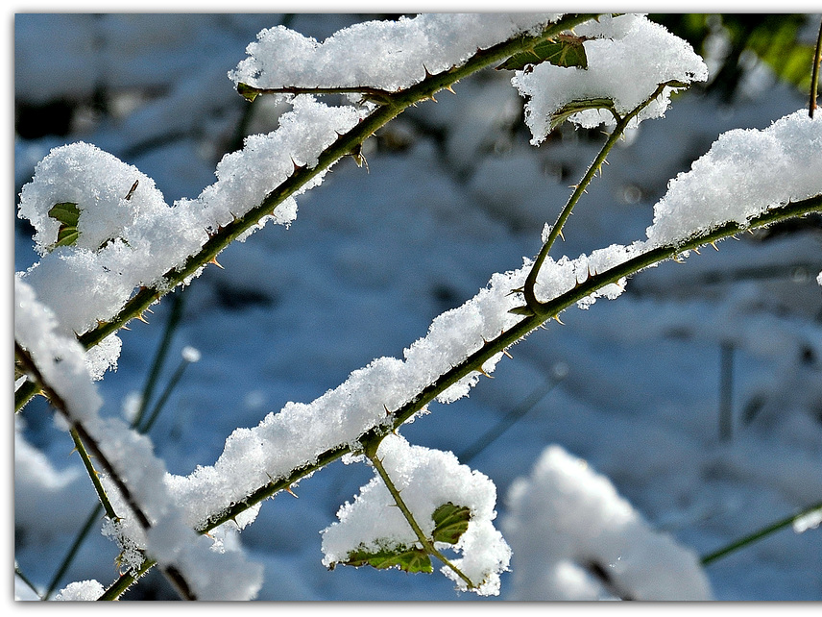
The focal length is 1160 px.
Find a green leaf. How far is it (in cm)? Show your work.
Pixel: (550, 53)
Opposite edges: (495, 67), (583, 47)
Apparent size = √((583 − 495)² + (67 − 47)²) = 90 px
Physical size ≈ 3.1 cm
Depth = focal length × physical size ÷ apparent size = 1160 × 3.1 ÷ 90 = 40.0 cm
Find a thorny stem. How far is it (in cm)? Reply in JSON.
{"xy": [568, 301], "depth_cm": 39.4}
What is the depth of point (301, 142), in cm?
42.9
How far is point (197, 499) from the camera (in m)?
0.428
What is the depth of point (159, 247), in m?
0.425
